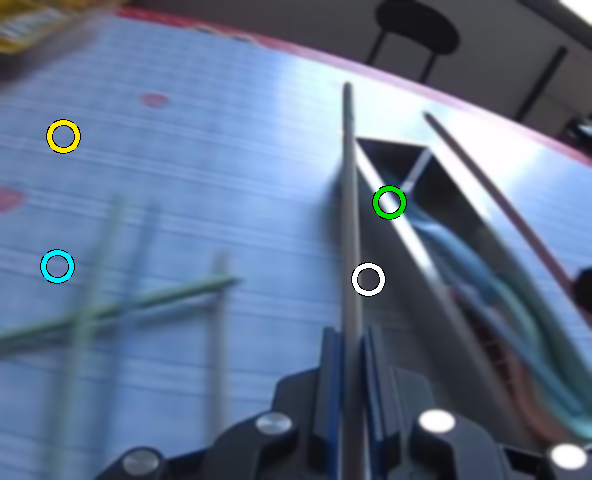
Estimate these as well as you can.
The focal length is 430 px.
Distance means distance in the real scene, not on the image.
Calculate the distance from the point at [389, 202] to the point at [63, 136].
9.5 inches

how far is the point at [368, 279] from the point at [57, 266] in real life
7.6 inches

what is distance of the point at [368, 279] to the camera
10.9 inches

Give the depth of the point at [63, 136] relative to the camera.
10.9 inches

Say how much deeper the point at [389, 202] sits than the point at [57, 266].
2.5 inches

